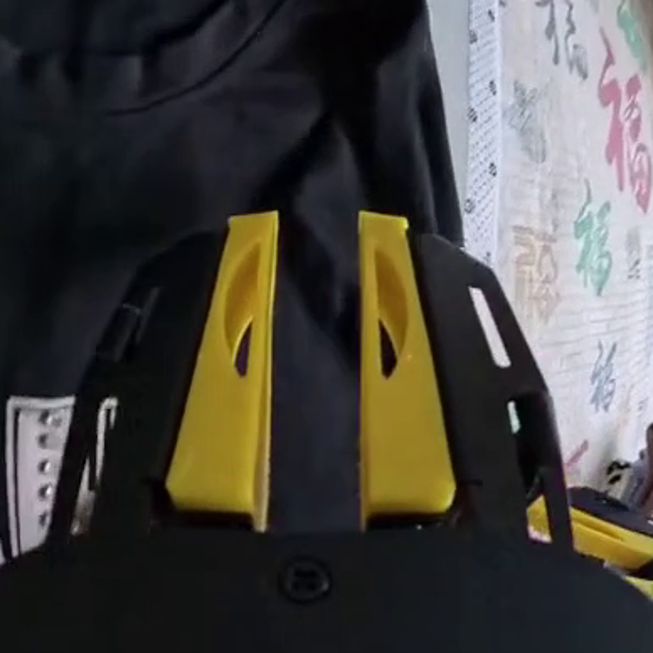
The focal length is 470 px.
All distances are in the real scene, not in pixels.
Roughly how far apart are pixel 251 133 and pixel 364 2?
4.39 inches

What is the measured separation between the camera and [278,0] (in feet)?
0.64

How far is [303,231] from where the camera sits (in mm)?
223

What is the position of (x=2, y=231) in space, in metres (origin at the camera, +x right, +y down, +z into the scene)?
(-0.122, -0.030, 0.150)

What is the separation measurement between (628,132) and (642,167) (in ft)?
0.22

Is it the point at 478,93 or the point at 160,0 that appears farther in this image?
the point at 478,93

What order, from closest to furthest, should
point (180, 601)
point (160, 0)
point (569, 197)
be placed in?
point (180, 601) → point (160, 0) → point (569, 197)

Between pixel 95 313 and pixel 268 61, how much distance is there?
0.467 feet

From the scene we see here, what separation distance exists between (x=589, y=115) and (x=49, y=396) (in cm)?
56.6

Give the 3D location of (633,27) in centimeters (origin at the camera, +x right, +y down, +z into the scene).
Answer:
(53.8, -47.1, 59.0)

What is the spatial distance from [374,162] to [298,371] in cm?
11.8

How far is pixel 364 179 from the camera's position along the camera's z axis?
0.24m

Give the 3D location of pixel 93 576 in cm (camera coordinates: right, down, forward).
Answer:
(-2.9, 3.4, 5.3)

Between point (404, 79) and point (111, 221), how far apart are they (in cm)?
17.5

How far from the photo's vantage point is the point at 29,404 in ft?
0.55

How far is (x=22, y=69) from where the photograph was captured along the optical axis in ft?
0.46

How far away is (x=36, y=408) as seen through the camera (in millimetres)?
168

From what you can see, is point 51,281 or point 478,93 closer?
point 51,281

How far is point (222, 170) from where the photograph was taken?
0.20 meters

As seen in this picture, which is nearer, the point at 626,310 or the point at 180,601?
the point at 180,601

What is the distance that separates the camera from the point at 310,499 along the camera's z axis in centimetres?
25.7

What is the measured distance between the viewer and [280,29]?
20.1 cm

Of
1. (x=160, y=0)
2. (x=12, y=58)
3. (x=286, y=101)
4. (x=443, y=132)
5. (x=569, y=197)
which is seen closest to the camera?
(x=12, y=58)
